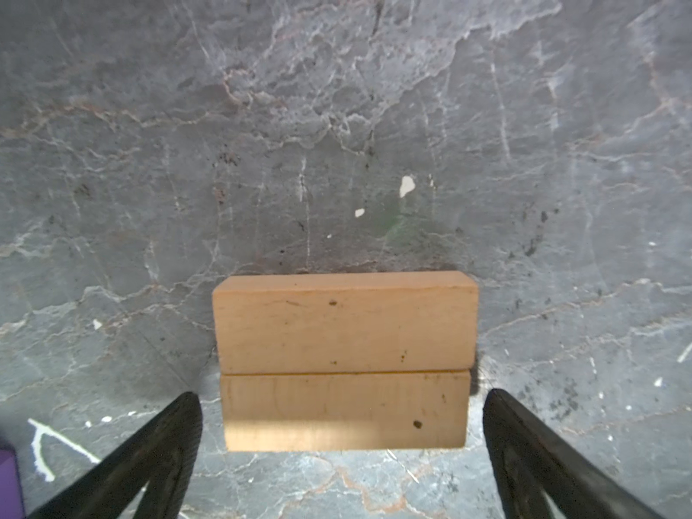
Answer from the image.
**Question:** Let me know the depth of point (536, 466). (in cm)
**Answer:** 7.2 centimeters

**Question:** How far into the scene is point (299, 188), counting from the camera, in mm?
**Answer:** 90 millimeters

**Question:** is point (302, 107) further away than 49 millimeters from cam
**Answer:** yes

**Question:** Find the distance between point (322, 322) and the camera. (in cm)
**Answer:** 8.3 centimeters

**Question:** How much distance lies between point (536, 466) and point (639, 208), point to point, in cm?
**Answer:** 8.0 centimeters

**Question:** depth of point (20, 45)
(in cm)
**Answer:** 8.0 centimeters

